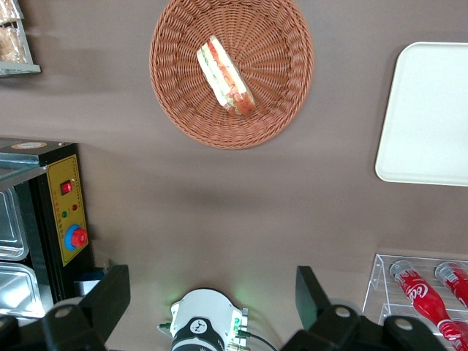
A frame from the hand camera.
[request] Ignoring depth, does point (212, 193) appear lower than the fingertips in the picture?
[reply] No.
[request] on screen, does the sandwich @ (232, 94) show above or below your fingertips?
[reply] In the image, the sandwich @ (232, 94) is above the fingertips.
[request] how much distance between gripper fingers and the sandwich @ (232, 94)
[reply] 36.6 cm, roughly.
